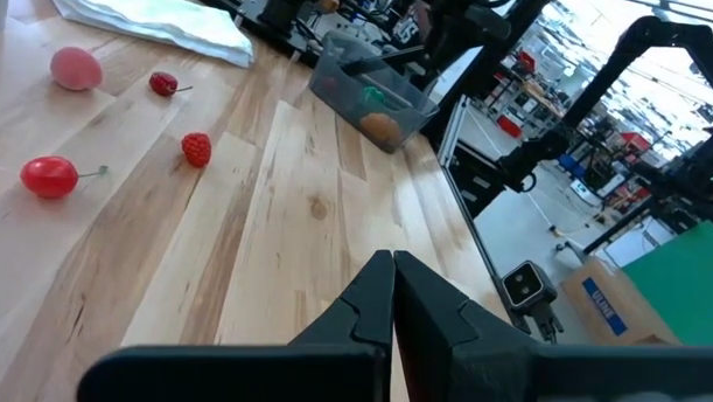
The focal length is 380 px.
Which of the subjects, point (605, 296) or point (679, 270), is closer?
point (679, 270)

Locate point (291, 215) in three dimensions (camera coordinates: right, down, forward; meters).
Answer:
(-0.059, 0.013, 0.345)

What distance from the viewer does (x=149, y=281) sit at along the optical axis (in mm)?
223

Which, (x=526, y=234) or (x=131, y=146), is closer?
(x=131, y=146)

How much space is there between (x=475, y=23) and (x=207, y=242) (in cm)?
45.8

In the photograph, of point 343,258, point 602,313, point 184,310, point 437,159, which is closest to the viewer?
point 184,310

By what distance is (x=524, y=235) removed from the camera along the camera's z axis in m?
3.496

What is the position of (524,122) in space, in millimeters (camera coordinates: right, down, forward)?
(2075, -972, 4614)

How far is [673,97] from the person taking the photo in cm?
402.3

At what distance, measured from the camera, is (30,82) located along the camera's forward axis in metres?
0.284

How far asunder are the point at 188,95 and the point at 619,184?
192.88 inches

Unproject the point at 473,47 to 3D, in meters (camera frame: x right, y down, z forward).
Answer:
(0.178, -0.234, 0.572)

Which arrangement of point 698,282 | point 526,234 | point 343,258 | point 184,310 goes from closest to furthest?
point 184,310, point 343,258, point 698,282, point 526,234

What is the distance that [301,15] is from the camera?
72.9 centimetres

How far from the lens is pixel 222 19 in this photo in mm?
566

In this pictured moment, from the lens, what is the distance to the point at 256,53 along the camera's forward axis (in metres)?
0.593

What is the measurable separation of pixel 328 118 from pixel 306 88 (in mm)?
83

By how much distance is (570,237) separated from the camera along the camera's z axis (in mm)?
4171

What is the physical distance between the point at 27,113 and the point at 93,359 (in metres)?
0.187

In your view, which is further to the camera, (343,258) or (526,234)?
(526,234)

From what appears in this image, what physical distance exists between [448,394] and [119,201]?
10.17 inches

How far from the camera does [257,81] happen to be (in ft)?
1.699

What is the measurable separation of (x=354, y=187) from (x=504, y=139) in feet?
14.623
